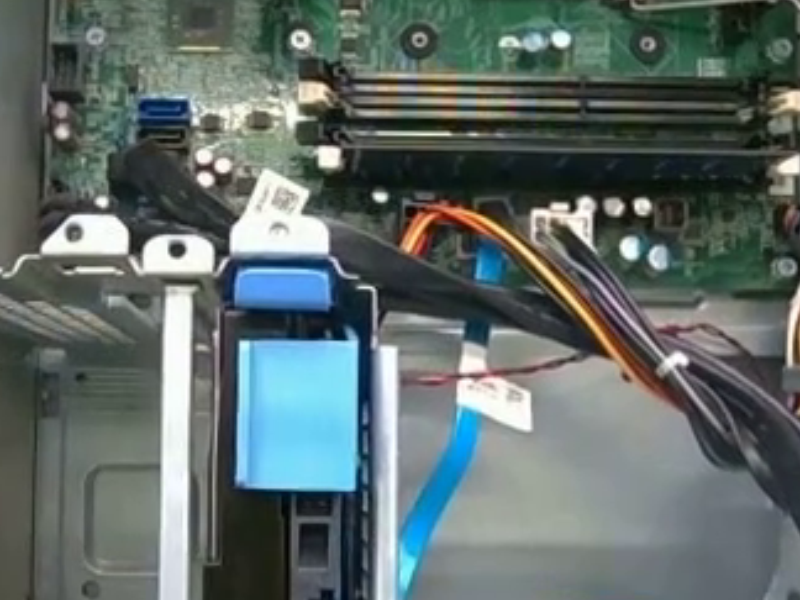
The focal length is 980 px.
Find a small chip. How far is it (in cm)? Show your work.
Location: (196, 3)
Opposite edges: (169, 17), (233, 17)
Apparent span = 233 - 169 = 64 px
Real span ~ 2.1 cm
Distance from the camera = focal length * real span / apparent span = 980 * 2.1 / 64 = 32.2 cm
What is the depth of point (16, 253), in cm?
27.0
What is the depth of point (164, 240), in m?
0.173
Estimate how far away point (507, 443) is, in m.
0.331
